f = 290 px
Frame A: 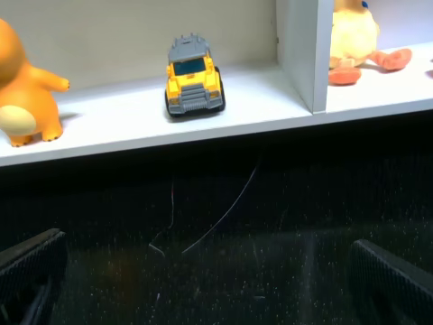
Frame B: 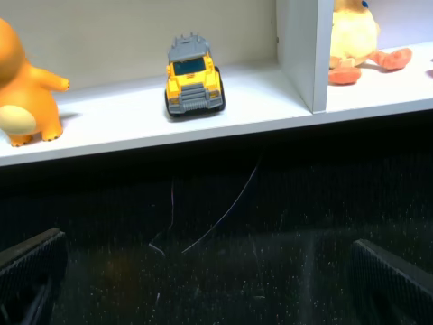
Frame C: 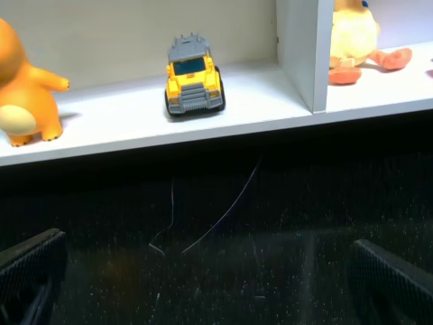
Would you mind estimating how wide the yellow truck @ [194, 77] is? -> 2.2in
